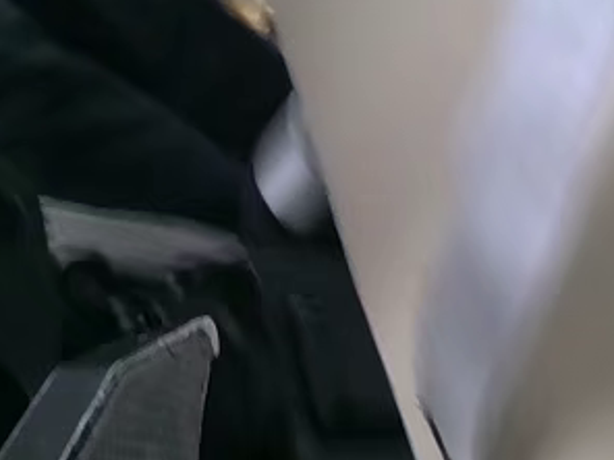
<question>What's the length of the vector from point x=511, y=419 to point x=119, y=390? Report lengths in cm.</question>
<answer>6.5</answer>
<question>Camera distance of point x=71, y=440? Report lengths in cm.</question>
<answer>7.2</answer>
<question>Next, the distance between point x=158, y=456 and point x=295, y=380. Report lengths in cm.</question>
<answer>19.2</answer>
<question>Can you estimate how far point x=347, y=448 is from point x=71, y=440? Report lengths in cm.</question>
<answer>20.8</answer>
